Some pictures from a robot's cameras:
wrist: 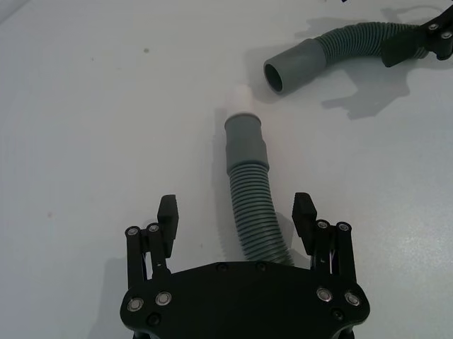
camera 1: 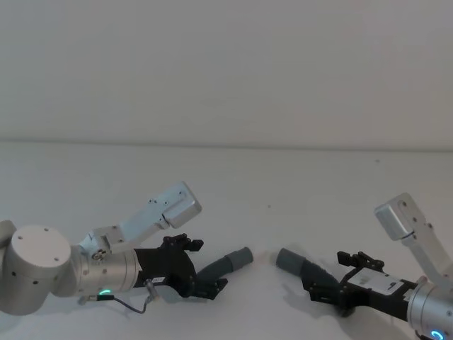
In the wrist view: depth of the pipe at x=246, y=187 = 14.0 cm
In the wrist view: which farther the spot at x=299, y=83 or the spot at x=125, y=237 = the spot at x=299, y=83
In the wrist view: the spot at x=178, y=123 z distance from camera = 18.4 cm
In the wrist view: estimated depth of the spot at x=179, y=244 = 14.3 cm
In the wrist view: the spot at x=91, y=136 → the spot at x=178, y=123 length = 5.4 cm
